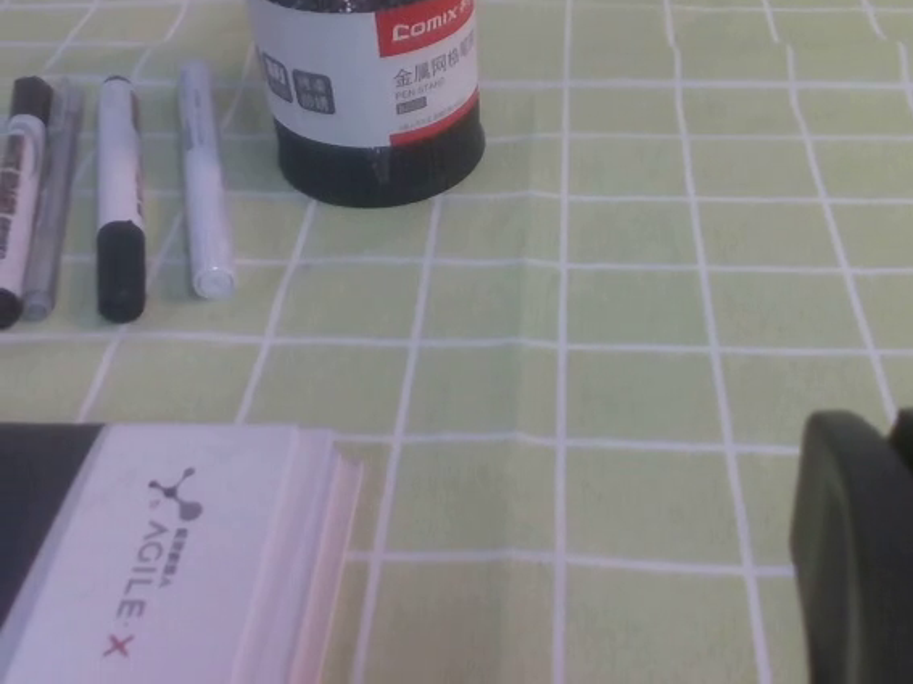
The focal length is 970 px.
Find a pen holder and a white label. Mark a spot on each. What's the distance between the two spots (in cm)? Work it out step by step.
Pen holder: pixel (363, 24), depth: about 31.6 cm
White label: pixel (380, 79), depth: about 33.0 cm
Offset across the image: about 1.5 cm
Depth offset = 33.0 - 31.6 = 1.4 cm
Distance = sqrt(offset across the image^2 + depth offset^2) = sqrt(1.5^2 + 1.4^2) = 2.1 cm
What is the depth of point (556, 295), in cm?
32.5
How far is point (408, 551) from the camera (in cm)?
25.4
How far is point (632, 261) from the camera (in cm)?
33.7
